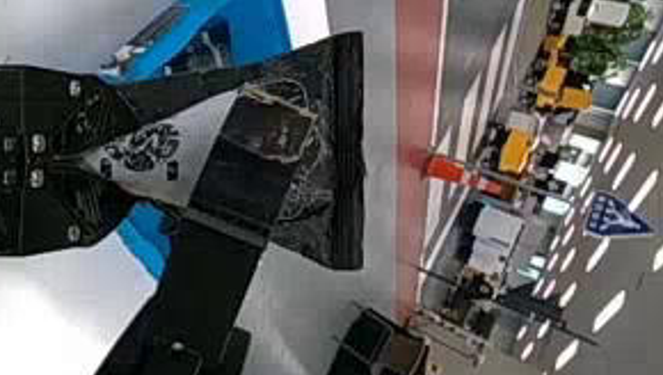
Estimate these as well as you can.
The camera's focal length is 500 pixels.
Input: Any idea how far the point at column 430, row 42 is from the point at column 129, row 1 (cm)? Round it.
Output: Around 362 cm, point to point.
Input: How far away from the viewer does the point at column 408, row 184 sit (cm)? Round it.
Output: Looks like 472 cm.
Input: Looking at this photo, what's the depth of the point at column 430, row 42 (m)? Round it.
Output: It's about 3.75 m away.
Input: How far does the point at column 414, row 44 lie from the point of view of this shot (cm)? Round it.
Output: It's roughly 345 cm from the lens.
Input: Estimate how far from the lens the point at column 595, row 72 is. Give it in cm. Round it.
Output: About 897 cm from the camera.
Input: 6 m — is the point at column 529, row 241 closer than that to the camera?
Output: No
